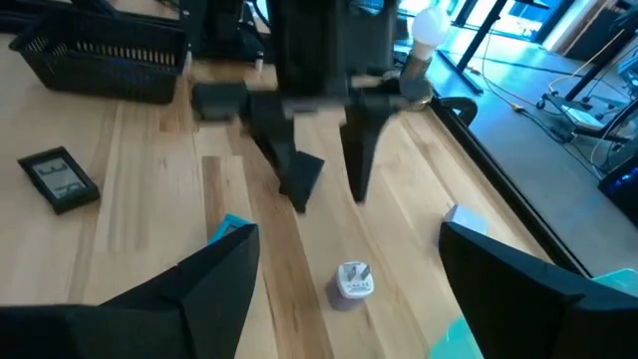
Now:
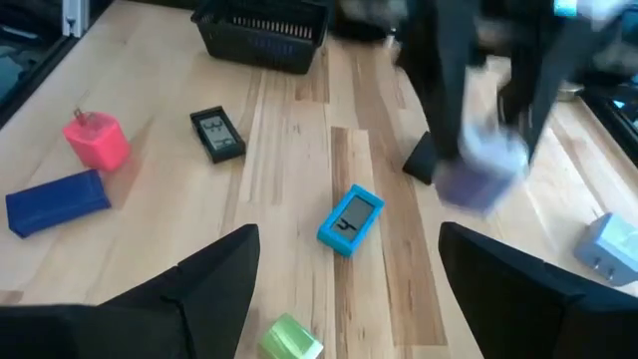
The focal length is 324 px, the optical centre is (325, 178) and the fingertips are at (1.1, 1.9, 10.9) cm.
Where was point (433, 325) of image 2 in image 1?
[320, 344]
